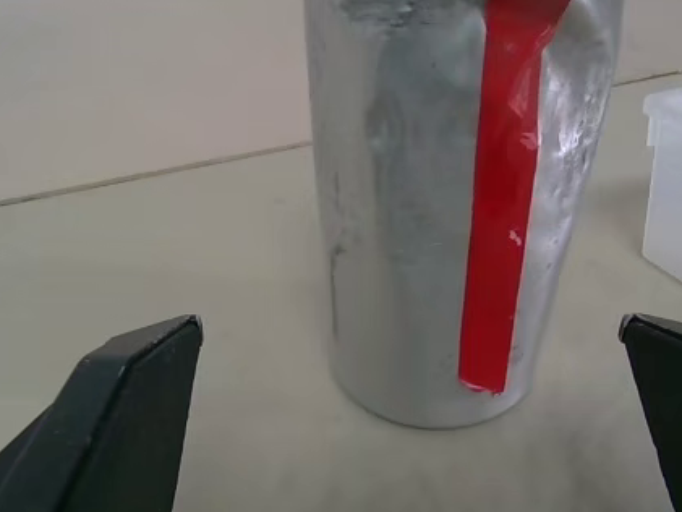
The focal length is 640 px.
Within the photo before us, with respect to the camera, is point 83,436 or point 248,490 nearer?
point 83,436

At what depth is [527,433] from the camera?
0.140 metres

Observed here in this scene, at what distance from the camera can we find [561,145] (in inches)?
4.23

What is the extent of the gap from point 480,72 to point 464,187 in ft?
0.063

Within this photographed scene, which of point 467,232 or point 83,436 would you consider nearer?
point 83,436

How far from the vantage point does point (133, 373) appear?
0.245 feet

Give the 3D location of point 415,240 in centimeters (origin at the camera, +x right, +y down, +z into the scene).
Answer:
(1.3, -0.3, 11.6)

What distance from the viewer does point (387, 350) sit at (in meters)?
0.133

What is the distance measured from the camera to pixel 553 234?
0.119 m

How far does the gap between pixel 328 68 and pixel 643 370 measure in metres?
0.071

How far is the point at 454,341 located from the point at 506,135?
0.043m

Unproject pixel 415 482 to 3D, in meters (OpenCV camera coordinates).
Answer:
(0.016, 0.047, 0.130)

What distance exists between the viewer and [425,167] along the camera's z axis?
10.8 centimetres

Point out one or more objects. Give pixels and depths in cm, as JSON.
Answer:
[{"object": "jar", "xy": [457, 188], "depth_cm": 10.9}]

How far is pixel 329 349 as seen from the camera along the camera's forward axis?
0.526 feet

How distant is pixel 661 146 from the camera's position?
0.184 metres

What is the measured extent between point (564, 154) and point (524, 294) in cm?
2.9

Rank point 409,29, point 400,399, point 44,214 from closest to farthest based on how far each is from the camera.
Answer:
point 409,29 < point 400,399 < point 44,214
